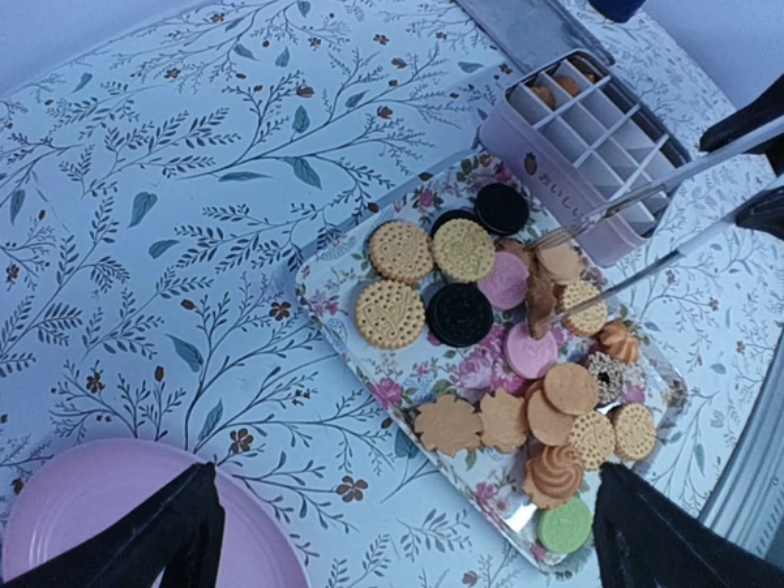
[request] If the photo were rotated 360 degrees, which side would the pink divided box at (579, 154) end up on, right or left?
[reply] Right
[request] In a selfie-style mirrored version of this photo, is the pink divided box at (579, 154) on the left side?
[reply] Yes
